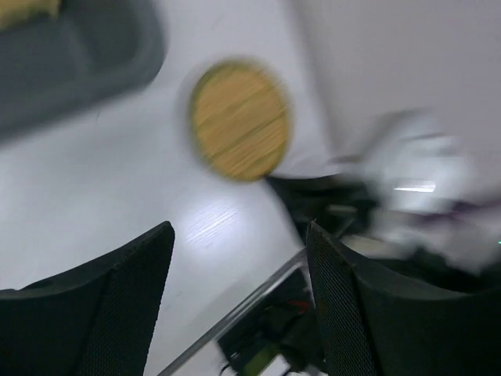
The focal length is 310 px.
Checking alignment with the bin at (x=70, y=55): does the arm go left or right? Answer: Left, judging by the image.
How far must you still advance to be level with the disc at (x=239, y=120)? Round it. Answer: 28 centimeters or so.
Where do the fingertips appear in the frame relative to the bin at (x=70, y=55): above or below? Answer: The fingertips appear below the bin at (x=70, y=55) in the frame.
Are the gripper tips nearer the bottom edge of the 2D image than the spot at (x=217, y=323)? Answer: No.
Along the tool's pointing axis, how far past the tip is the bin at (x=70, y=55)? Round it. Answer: 23 centimeters.
